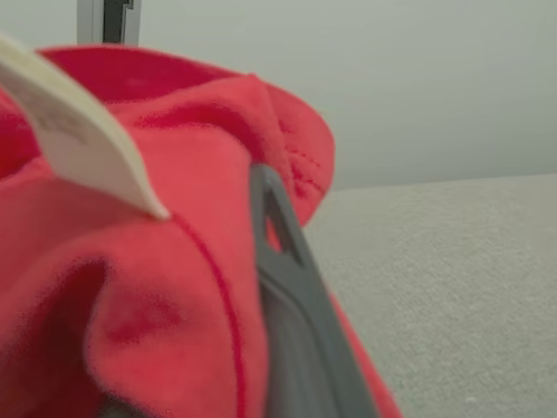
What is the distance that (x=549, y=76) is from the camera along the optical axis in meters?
1.023

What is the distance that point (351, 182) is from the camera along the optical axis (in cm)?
94.1

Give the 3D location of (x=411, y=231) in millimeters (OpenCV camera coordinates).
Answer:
(108, 18, 461)

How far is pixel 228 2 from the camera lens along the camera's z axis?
0.680m

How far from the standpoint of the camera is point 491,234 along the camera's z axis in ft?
1.549

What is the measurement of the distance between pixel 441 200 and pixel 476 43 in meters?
0.494

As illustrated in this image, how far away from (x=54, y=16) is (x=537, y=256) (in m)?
0.554

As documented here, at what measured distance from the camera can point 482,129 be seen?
1018 millimetres

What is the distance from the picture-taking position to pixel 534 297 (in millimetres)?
398

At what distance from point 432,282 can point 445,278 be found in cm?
1.2

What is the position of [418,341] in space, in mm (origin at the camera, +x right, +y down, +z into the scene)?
(83, 79, 345)

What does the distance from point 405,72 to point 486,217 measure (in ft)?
1.415

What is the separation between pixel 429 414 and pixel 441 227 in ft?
0.675

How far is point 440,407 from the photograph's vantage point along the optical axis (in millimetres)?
304

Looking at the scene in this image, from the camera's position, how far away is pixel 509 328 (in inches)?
14.41

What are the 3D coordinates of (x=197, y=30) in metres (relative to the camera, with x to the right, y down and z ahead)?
(-0.106, -0.230, 0.681)

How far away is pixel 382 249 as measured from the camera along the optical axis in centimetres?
43.0
